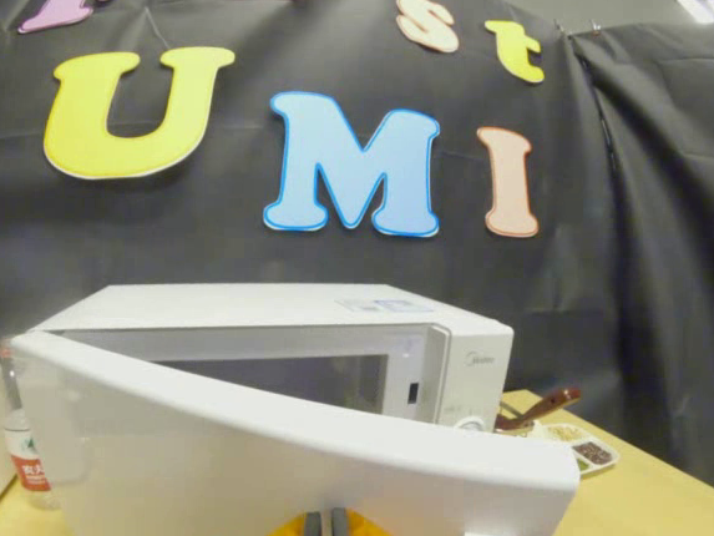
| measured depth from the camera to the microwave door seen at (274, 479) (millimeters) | 136 |
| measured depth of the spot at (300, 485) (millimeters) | 133 |
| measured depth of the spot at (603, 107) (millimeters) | 1065 |
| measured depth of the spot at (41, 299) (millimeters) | 510 |
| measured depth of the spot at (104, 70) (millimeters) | 558 |
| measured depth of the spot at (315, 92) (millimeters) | 734 |
